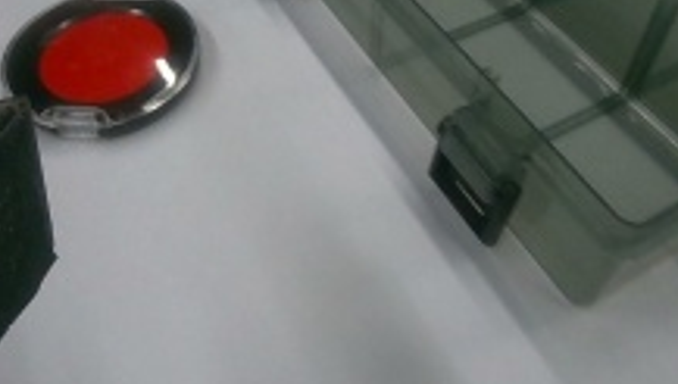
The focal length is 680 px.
**Please determine whether point (132, 220) is closer to the camera than point (348, 48).**
Yes.

**Please determine whether point (342, 179) is closer to the camera than point (126, 344).**
No.

**Please determine whether point (413, 354) is closer to the camera than point (332, 1).**
Yes.

**What's the distance from my viewpoint to point (613, 313)? Tell me briefly.**
171 mm or so.

**Estimate the true distance between point (132, 220) and point (613, 313). Tell me briefly.**
I get 127 mm.

**what's the real distance point (332, 1) to point (413, 354)
Tell me briefly.**
119 mm

